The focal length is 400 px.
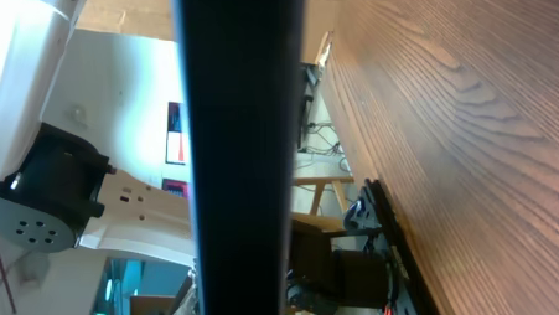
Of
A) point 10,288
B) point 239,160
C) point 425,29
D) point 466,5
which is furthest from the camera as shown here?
point 10,288

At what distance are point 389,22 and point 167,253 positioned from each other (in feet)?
1.480

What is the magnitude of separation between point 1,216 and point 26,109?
0.102 m

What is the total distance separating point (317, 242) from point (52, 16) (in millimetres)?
335

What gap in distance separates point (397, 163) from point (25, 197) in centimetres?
42.4

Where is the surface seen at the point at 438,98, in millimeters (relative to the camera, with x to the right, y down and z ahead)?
(173, -65, 462)

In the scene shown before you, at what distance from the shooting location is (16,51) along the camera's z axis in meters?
0.227

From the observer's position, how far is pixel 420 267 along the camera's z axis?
460 millimetres

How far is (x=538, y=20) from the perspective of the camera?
1.110 ft

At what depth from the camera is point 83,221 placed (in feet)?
1.050

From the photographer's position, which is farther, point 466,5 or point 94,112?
point 94,112

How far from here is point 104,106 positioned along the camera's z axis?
4.124m

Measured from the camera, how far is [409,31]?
539 mm

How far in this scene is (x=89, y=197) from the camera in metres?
0.340

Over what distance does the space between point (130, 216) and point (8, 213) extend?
9.6 cm

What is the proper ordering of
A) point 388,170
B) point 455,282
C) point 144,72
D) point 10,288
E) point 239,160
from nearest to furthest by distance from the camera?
point 239,160
point 455,282
point 388,170
point 144,72
point 10,288

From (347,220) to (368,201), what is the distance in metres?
0.056

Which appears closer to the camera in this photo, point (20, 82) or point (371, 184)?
point (20, 82)

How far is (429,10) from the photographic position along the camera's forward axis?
498 millimetres

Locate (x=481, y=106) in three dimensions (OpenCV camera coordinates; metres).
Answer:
(0.187, -0.048, 0.394)

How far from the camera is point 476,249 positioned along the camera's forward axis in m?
0.380

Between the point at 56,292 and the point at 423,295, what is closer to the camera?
the point at 423,295

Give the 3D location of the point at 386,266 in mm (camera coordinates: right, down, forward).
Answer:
(118, 121, 471)
